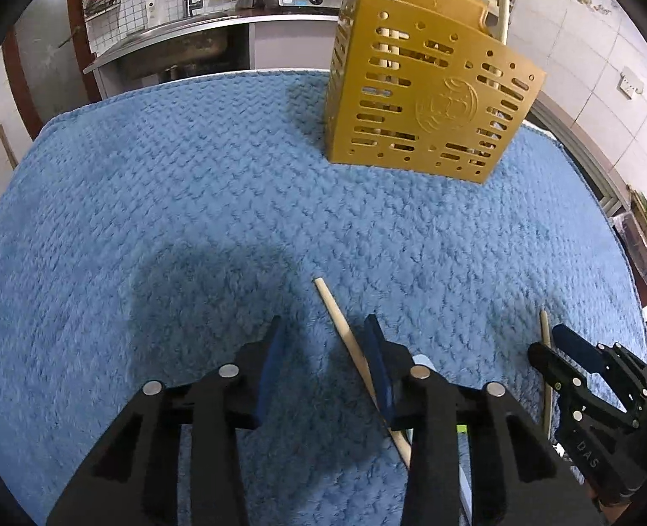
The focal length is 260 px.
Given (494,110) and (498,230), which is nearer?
(494,110)

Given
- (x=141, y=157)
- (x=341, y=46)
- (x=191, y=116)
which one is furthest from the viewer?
(x=191, y=116)

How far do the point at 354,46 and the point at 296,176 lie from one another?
9.9cm

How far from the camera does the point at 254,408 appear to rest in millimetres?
63

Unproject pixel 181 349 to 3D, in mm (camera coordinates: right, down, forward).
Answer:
(-72, 44, 113)

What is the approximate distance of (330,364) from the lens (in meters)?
0.121

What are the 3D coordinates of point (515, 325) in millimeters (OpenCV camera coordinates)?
(133, 44, 141)

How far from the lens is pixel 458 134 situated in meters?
0.162

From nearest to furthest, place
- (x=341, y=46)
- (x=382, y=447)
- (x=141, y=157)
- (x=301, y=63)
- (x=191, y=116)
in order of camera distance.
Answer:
1. (x=382, y=447)
2. (x=341, y=46)
3. (x=141, y=157)
4. (x=191, y=116)
5. (x=301, y=63)

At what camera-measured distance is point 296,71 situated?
0.274 m

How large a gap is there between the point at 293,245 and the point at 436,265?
0.090 meters

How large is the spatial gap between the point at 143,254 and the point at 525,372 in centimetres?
26.2

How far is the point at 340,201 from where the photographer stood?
17.0cm

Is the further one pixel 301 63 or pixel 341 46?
pixel 301 63

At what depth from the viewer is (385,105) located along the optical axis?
145 millimetres

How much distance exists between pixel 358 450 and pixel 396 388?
5.8 cm

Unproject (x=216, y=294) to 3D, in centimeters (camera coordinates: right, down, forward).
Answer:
(-5.7, 1.7, 12.9)

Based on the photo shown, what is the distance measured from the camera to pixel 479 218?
0.601 ft

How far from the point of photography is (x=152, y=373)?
0.104 meters

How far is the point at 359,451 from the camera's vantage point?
10.0 centimetres

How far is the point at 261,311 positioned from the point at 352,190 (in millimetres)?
104

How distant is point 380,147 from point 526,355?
7.32 inches

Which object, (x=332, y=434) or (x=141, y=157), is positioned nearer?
(x=332, y=434)
